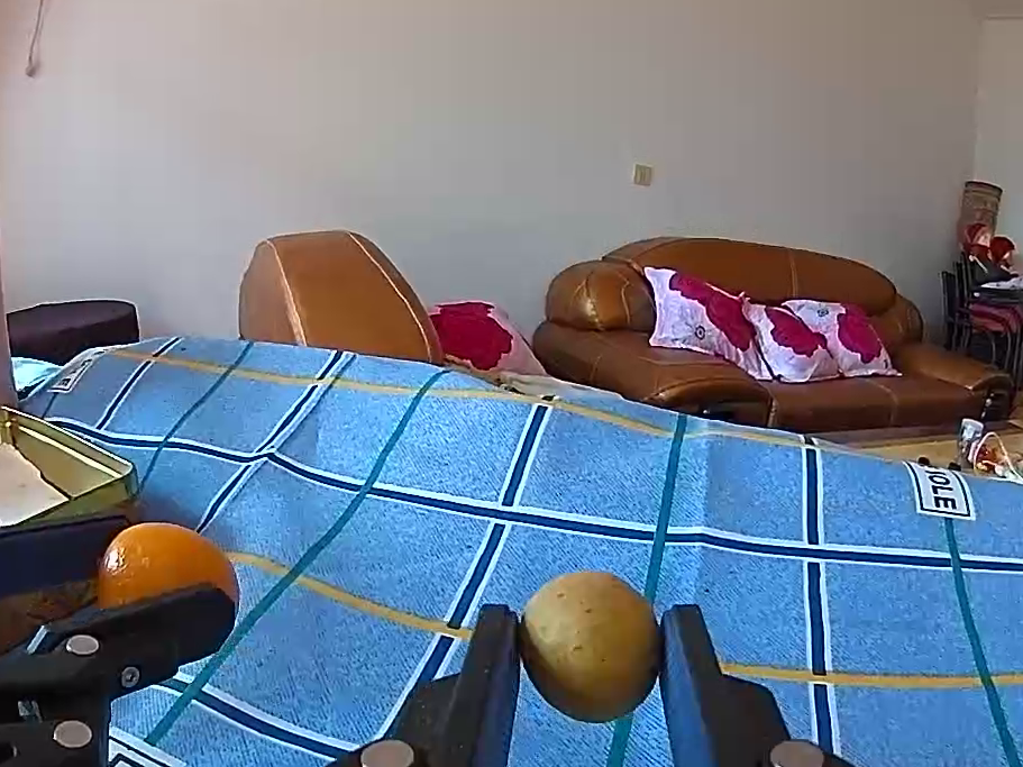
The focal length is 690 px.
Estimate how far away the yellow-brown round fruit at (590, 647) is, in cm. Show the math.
Actual span ≈ 2.6 cm
Edges: (590, 571), (590, 721)
Span in pixels = 721 - 571 = 150 px
Depth = focal length * actual span / span in pixels = 690 * 2.6 / 150 = 12.0 cm
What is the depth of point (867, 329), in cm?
290.1
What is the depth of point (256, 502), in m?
0.35
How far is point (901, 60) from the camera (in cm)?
324.3
